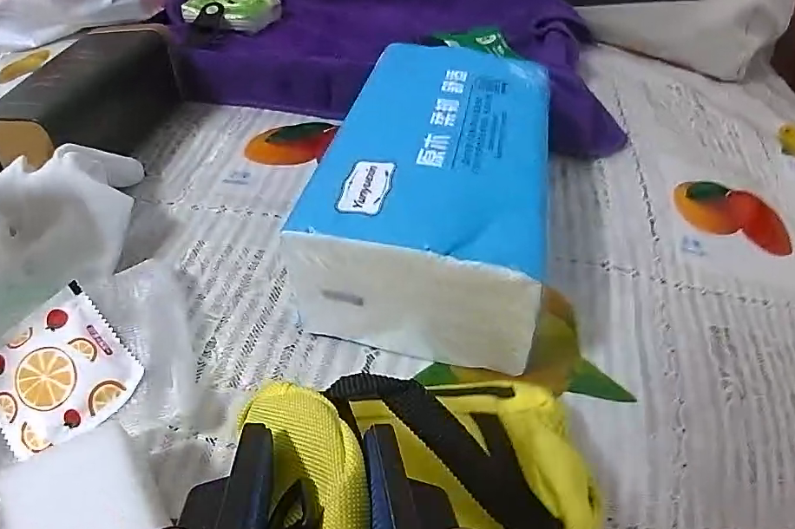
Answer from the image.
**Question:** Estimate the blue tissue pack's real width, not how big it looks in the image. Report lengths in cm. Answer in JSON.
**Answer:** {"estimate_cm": 8}

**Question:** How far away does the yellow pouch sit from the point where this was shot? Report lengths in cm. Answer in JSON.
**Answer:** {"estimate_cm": 13}

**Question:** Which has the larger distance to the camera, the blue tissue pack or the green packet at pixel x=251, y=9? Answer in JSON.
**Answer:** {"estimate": "green packet"}

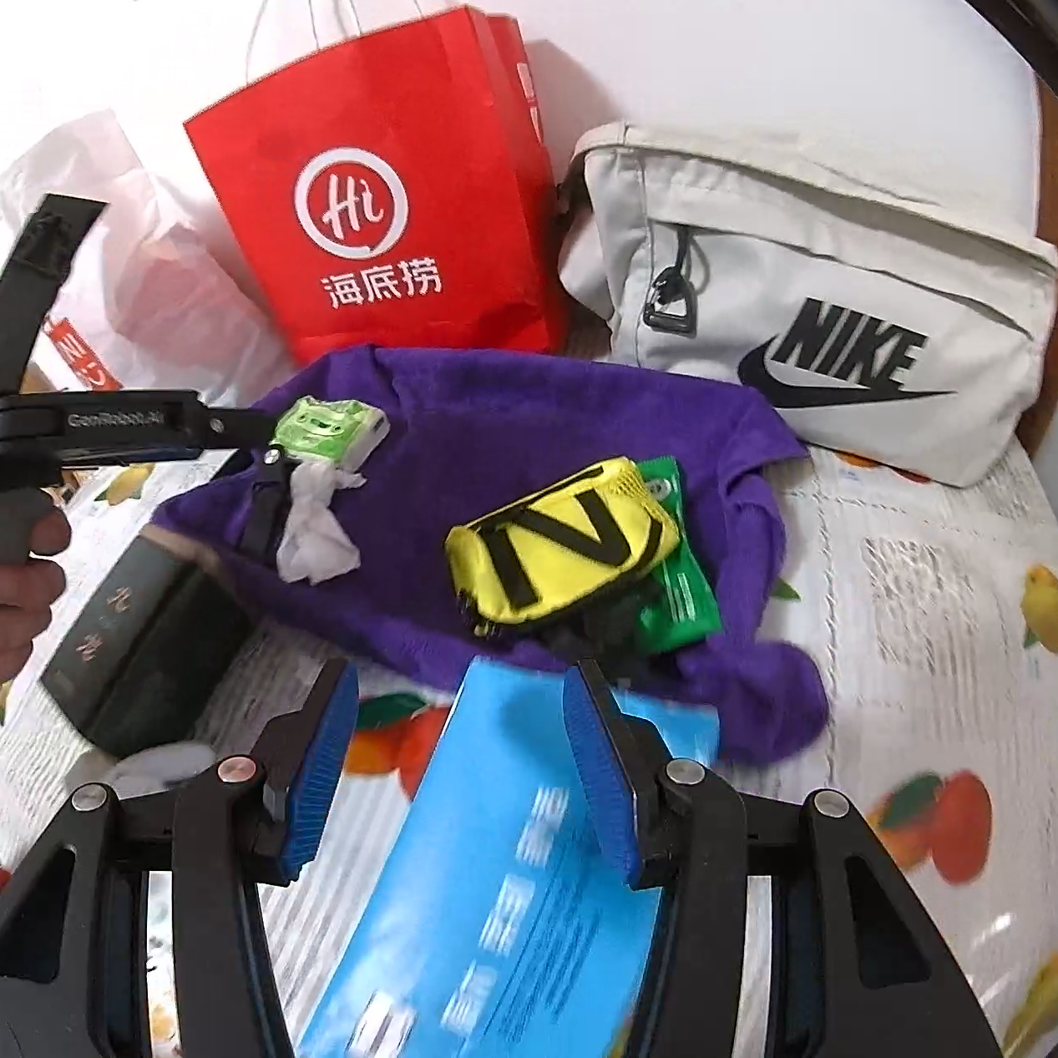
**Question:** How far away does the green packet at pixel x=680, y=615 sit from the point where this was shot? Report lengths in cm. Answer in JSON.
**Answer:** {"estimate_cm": 20}

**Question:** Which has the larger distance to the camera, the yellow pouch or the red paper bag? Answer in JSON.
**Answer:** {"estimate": "red paper bag"}

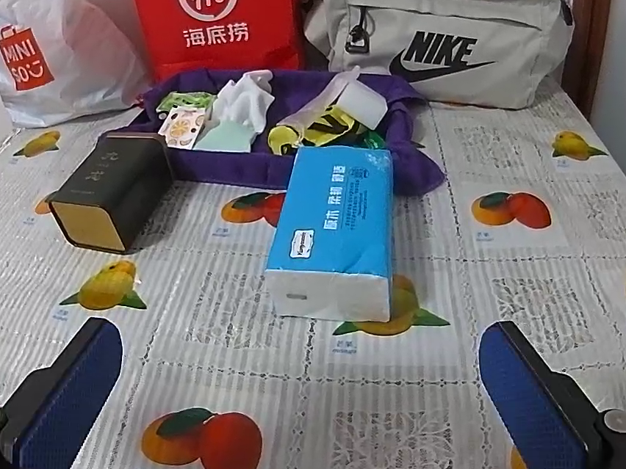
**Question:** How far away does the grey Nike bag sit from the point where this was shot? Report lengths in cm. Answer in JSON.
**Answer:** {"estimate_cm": 53}

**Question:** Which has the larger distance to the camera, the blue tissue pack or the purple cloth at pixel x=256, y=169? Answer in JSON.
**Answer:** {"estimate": "purple cloth"}

